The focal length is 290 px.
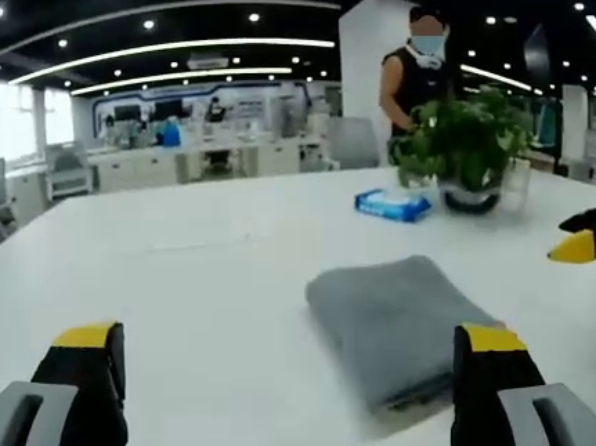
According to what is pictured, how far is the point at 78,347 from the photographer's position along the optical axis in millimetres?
71

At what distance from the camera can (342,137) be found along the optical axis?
2.37m

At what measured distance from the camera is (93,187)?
2.25 meters

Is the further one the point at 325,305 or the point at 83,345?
the point at 325,305

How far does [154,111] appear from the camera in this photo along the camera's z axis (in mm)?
5096

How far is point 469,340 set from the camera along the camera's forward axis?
0.09 metres

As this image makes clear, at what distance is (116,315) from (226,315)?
0.15 m

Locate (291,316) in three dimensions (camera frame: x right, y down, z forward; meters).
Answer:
(-0.007, 0.110, 0.331)

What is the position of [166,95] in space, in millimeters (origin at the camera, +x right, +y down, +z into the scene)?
(-2859, -2757, 5516)

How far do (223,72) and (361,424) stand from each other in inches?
259.59

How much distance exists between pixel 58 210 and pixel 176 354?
882mm

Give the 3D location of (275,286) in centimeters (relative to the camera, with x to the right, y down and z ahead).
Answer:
(-3.0, 8.8, 39.8)

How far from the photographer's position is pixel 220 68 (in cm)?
554.1

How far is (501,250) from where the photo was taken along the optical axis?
45.5 cm

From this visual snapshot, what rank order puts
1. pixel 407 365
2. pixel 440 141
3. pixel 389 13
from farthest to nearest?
pixel 389 13 → pixel 440 141 → pixel 407 365

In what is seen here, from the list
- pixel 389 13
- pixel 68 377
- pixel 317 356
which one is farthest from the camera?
pixel 389 13

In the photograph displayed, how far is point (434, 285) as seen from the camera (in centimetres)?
30.4

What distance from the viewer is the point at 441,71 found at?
141.2cm

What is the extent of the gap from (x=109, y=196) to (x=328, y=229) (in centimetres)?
83.7

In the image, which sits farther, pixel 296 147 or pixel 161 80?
pixel 161 80

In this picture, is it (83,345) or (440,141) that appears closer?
(83,345)

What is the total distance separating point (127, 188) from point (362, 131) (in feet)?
7.13

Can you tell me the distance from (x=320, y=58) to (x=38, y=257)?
647.4cm
